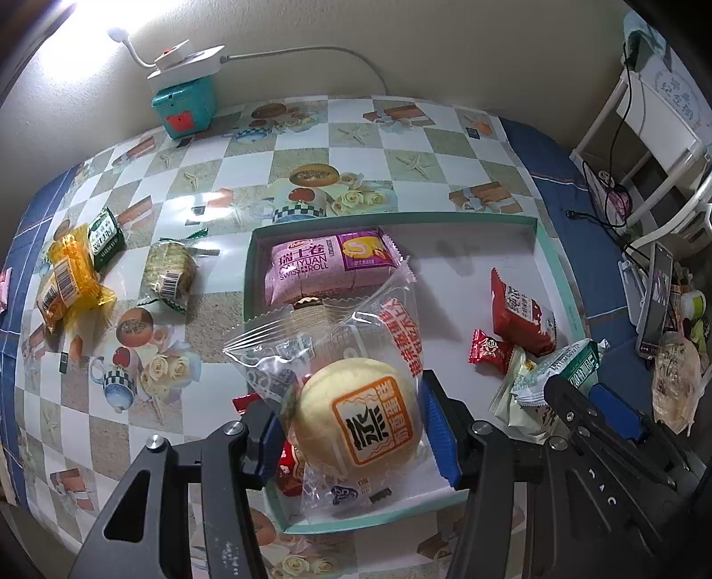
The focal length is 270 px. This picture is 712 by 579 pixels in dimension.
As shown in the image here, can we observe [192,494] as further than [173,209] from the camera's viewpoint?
No

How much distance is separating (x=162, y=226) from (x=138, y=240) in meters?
0.036

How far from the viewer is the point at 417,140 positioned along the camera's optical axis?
0.309 meters

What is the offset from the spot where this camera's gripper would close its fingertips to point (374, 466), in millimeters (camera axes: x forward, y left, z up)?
(-35, -8, -30)

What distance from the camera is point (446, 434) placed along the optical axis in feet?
0.253

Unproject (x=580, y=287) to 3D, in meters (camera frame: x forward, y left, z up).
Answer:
(0.252, -0.279, 0.023)

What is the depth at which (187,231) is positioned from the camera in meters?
0.239

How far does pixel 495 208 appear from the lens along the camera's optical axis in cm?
27.7

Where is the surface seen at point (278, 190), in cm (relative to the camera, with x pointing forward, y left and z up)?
(26.2, 8.0, 12.1)

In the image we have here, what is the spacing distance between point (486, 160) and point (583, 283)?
21.0 centimetres

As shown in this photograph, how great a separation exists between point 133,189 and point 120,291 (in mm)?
164

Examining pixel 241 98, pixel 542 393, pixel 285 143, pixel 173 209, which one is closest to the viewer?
pixel 542 393

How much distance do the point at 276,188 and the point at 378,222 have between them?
12.1cm

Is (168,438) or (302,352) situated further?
(168,438)

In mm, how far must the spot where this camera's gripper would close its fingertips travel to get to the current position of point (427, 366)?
98

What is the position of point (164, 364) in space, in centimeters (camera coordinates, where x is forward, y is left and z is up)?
(19.2, 16.5, -5.0)

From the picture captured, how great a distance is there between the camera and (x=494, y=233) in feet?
0.836

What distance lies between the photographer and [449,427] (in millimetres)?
78

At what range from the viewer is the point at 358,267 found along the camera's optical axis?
190 mm

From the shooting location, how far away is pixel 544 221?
28.1cm

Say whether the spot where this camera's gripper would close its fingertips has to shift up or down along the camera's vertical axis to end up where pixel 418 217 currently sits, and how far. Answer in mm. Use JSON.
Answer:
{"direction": "up", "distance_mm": 114}

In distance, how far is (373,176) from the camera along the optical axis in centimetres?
27.7

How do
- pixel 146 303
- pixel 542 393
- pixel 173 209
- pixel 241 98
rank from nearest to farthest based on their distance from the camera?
pixel 542 393, pixel 146 303, pixel 173 209, pixel 241 98

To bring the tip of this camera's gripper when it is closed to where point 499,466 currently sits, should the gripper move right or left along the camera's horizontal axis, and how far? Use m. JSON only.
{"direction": "right", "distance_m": 0.040}

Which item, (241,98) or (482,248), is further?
(241,98)

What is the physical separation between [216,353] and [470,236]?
0.855 feet

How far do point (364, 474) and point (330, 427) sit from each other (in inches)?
1.16
